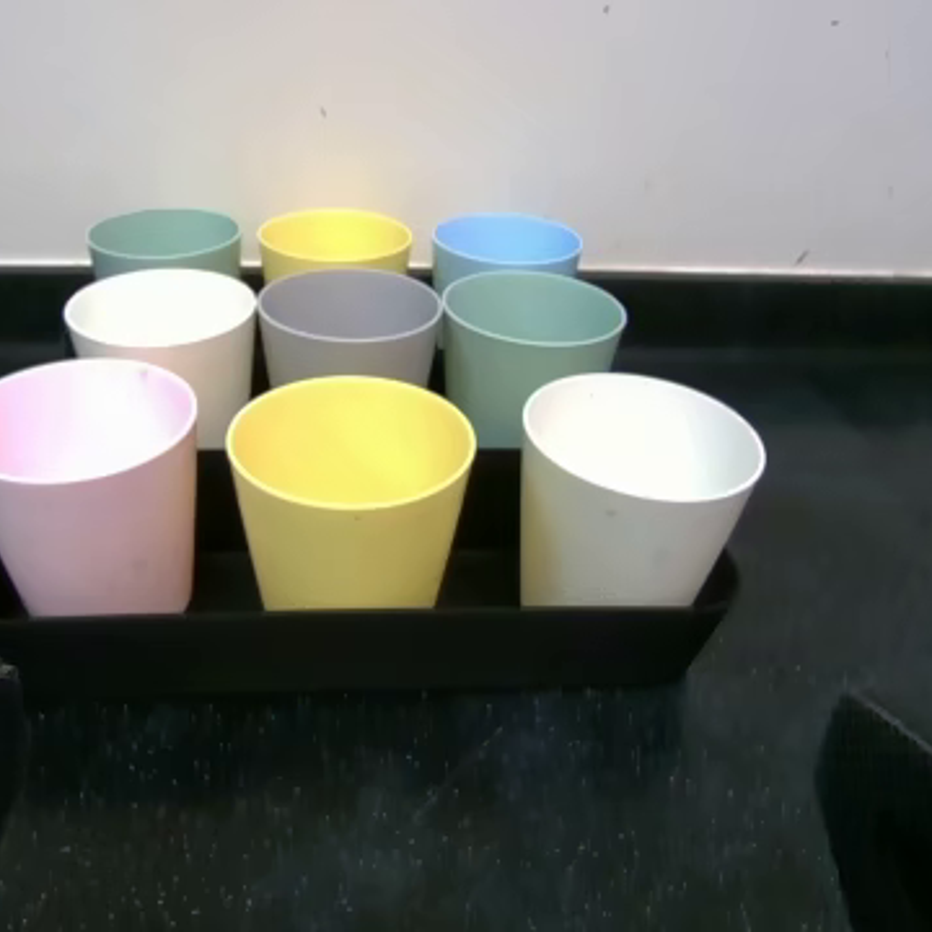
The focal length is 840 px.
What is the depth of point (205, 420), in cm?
34.2
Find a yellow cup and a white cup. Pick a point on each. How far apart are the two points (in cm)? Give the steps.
Yellow cup: pixel (353, 443), depth: about 29.0 cm
White cup: pixel (640, 451), depth: about 29.3 cm
Difference across the image: about 10.0 cm
Depth difference = 29.3 - 29.0 = 0.3 cm
Total distance = sqrt(difference across the image^2 + depth difference^2) = sqrt(10.0^2 + 0.3^2) = 10.0 cm
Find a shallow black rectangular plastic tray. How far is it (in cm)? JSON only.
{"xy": [480, 643], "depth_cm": 27.3}
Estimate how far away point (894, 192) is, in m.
0.48
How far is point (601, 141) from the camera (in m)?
0.46
